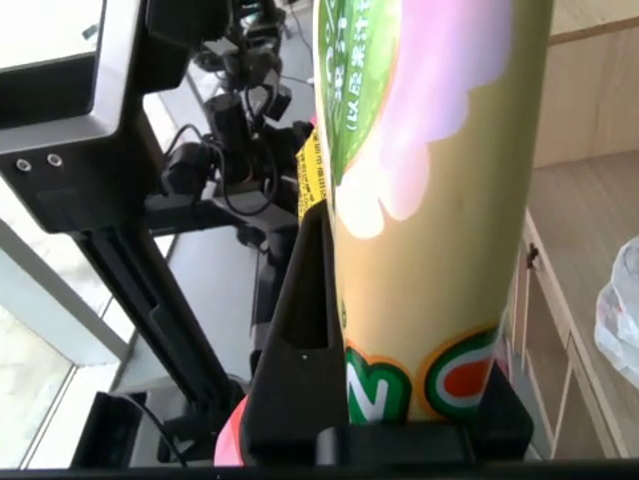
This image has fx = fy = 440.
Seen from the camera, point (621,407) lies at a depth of 53.3 centimeters.
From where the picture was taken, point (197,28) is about 19.7 centimeters away.
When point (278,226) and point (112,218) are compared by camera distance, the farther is point (278,226).
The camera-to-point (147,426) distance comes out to 56.1 centimeters.
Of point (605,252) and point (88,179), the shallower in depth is point (88,179).
